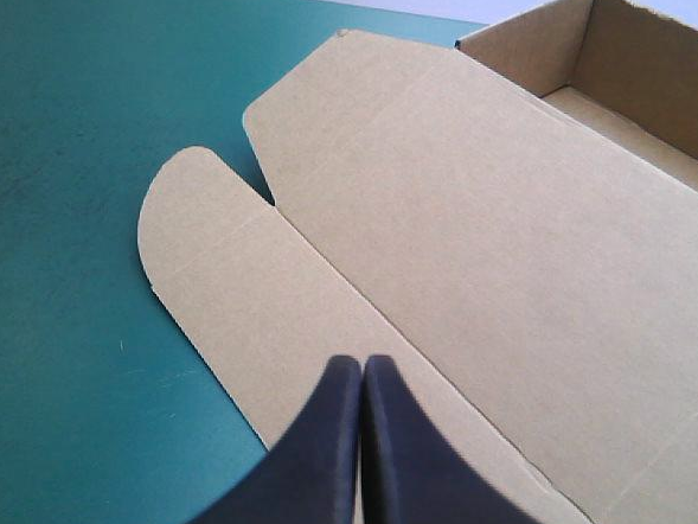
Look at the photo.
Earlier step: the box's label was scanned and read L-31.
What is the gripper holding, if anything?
The gripper does not appear to be holding anything.
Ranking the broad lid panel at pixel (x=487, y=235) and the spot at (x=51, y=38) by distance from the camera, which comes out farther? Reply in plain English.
For the broad lid panel at pixel (x=487, y=235) versus the spot at (x=51, y=38), the deeper object is the spot at (x=51, y=38).
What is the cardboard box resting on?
A teal surface
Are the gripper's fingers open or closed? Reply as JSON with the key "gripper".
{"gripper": "closed"}
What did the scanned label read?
L-31
